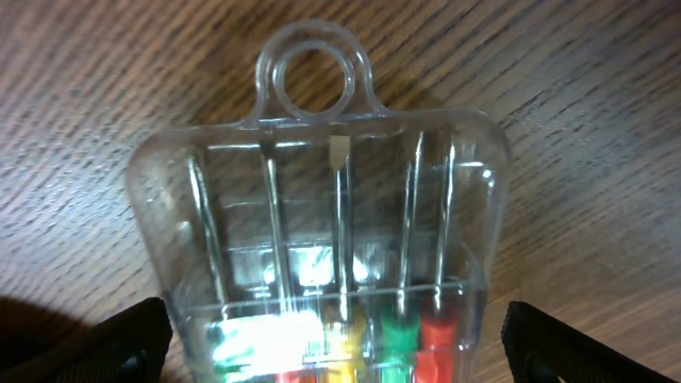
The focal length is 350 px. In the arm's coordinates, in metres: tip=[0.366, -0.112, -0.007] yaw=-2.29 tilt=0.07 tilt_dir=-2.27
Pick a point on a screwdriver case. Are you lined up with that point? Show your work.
Screwdriver case: pixel (317, 214)
Going straight down, the gripper lands at: (336, 313)
Error right in the picture ≈ -0.004 m
Error up in the picture ≈ 0.029 m
Picture right, in the arm's axes = (cos(yaw), sin(yaw)) = (cos(-2.29), sin(-2.29)) = (-0.659, -0.752)
Picture up, in the arm's axes = (-sin(yaw), cos(yaw)) = (0.752, -0.659)
Move = error right × picture right + error up × picture up = -0.004 × (-0.659, -0.752) + 0.029 × (0.752, -0.659) = (0.024, -0.016) m
Target = tip + move = (0.366, -0.112) + (0.024, -0.016) = (0.390, -0.128) m
Distance to move = √(0.024² + (-0.016)²) = 0.029 m
Lined up (within 0.02 m)? 0.029 ≥ 0.02, so no
